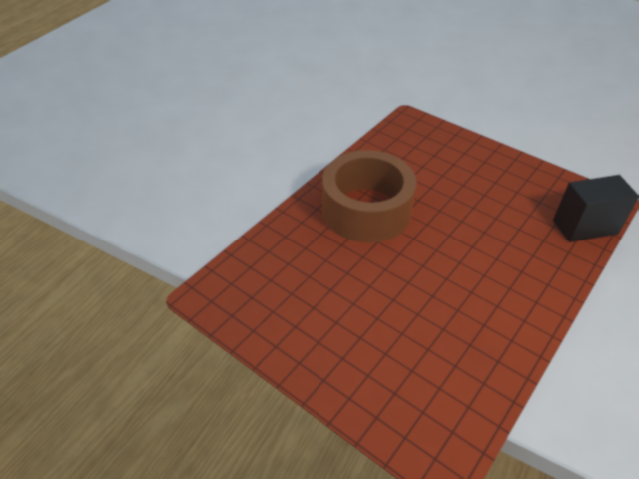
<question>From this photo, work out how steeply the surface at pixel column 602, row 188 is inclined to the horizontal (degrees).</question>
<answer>0 degrees.</answer>
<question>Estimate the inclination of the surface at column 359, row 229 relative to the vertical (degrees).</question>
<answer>0 degrees.</answer>
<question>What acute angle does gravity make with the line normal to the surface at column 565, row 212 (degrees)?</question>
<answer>90 degrees.</answer>
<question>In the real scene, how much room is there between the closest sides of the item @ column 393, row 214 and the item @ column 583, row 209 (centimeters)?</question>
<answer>16.0 centimeters.</answer>
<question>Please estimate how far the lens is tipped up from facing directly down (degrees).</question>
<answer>43 degrees.</answer>
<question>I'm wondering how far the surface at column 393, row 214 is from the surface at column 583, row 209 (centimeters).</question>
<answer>19.5 centimeters.</answer>
